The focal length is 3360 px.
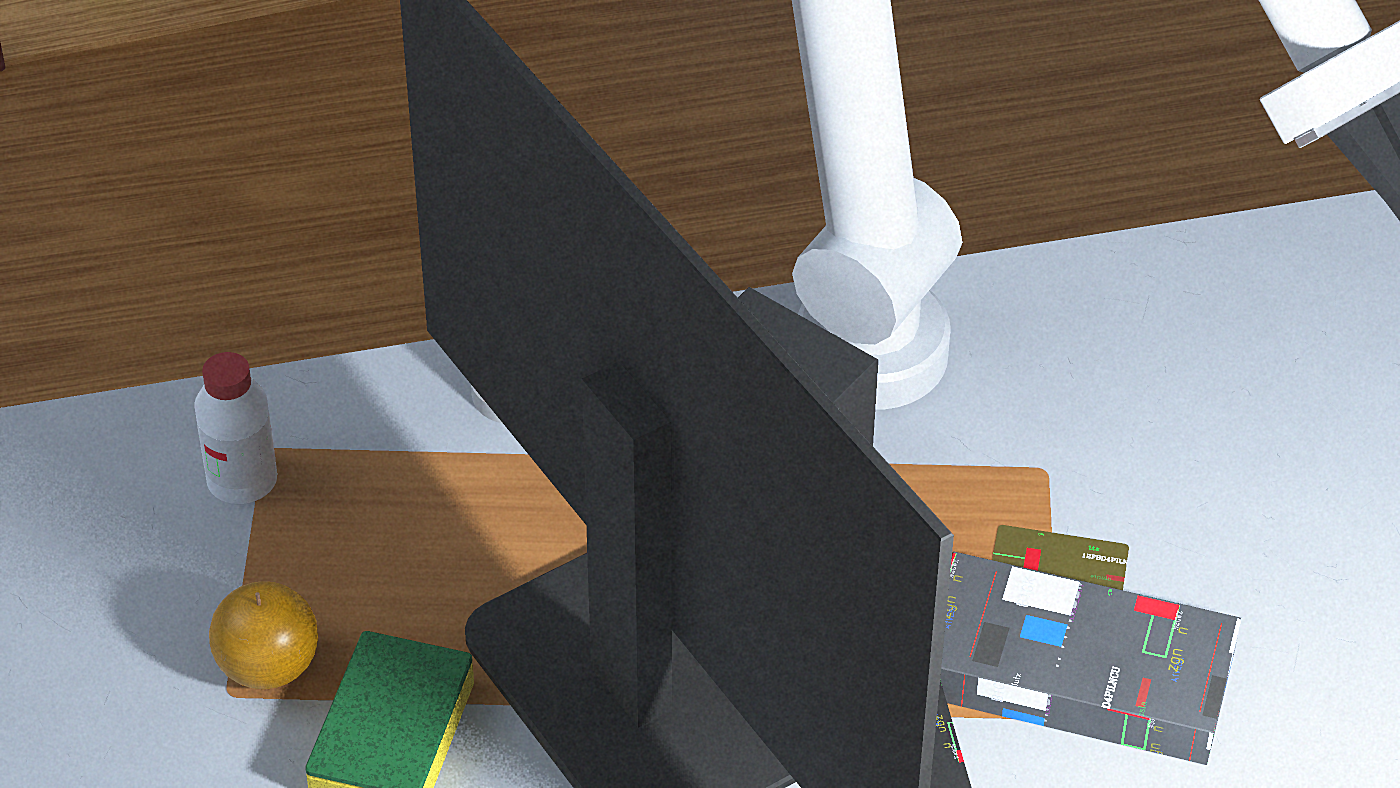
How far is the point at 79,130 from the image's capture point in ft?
11.799

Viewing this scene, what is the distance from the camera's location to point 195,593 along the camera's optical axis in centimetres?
216.1

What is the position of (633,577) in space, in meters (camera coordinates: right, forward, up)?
(-0.039, 1.972, -0.108)

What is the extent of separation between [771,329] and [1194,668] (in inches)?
13.98

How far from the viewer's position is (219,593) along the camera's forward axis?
216.1 cm

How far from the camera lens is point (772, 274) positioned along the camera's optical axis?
3.457 meters

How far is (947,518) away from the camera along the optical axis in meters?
2.205

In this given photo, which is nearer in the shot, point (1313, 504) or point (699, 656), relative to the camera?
point (699, 656)

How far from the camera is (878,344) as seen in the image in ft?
7.376

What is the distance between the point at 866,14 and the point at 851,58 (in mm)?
32

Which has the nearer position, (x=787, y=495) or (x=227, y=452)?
(x=787, y=495)

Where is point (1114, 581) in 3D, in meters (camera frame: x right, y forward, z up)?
(0.268, 2.169, -0.121)

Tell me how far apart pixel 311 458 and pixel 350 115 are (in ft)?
4.668

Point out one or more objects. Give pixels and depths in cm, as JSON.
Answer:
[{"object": "monitor", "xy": [662, 468], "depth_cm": 191.2}, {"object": "bottle", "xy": [235, 431], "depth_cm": 215.8}]

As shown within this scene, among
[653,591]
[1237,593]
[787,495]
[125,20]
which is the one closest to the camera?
[787,495]

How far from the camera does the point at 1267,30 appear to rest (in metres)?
3.711

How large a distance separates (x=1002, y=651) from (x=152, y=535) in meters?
0.560

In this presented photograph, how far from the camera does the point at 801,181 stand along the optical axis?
11.642 feet
